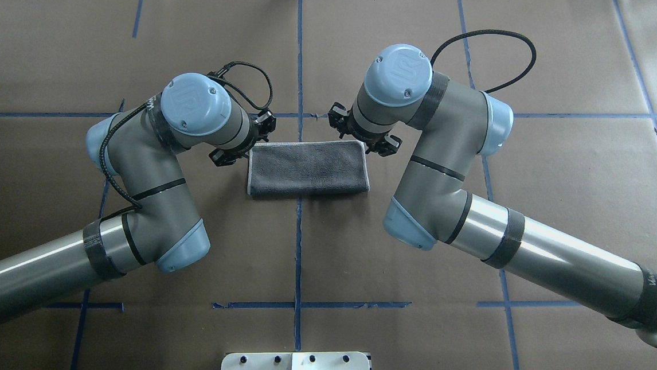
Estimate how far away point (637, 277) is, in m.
0.471
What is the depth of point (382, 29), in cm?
97.9
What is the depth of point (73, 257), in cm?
48.9
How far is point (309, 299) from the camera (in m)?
0.760
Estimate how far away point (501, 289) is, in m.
0.767
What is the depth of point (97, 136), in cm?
51.5
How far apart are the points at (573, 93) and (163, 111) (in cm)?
90.5
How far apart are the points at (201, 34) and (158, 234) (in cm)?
61.7
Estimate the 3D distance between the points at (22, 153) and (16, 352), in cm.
39.6
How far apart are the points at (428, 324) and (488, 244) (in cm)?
31.9
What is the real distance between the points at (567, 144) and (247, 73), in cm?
73.0
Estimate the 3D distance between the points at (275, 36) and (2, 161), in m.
0.658
